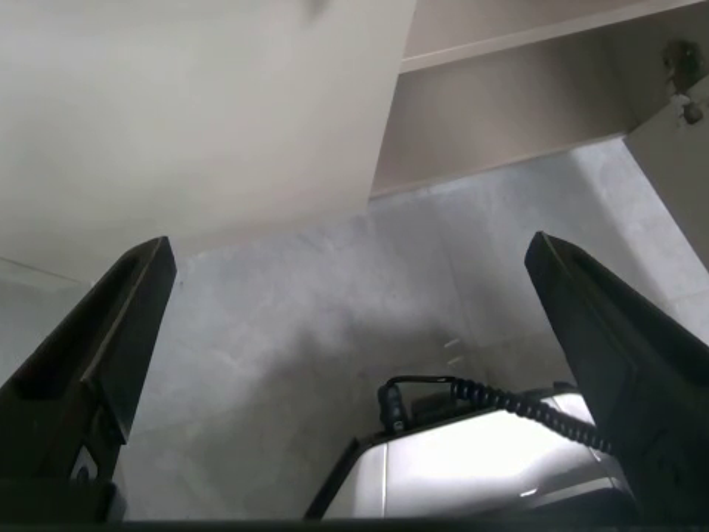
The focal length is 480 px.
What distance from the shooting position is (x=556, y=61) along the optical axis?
0.66 m

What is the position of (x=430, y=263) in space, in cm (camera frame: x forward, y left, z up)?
(74.1, -11.3, 0.4)

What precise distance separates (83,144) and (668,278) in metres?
0.81

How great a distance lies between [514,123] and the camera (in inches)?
25.45

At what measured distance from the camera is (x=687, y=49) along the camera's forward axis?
0.54 meters

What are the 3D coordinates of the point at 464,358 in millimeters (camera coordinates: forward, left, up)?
(722, -160, -136)

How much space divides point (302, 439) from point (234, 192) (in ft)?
1.31

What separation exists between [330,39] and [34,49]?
0.508ft

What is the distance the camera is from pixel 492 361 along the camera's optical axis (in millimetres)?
724

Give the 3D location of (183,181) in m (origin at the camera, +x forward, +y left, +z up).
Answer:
(0.394, 0.144, 0.071)

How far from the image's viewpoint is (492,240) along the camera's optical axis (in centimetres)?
75.3

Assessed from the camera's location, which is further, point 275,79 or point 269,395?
point 269,395

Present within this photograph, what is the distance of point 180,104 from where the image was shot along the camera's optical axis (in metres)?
0.29

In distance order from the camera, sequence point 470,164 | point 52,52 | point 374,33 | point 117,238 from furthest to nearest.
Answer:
1. point 470,164
2. point 117,238
3. point 374,33
4. point 52,52

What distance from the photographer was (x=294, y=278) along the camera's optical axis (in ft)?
2.36

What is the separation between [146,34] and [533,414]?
17.53 inches

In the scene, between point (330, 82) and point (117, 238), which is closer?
point (330, 82)

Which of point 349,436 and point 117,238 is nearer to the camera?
point 117,238

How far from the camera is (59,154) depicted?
0.29m

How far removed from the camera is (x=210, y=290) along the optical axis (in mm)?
704

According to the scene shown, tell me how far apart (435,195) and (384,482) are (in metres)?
0.44

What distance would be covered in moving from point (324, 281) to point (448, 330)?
0.20m

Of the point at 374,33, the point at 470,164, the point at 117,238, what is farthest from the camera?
the point at 470,164
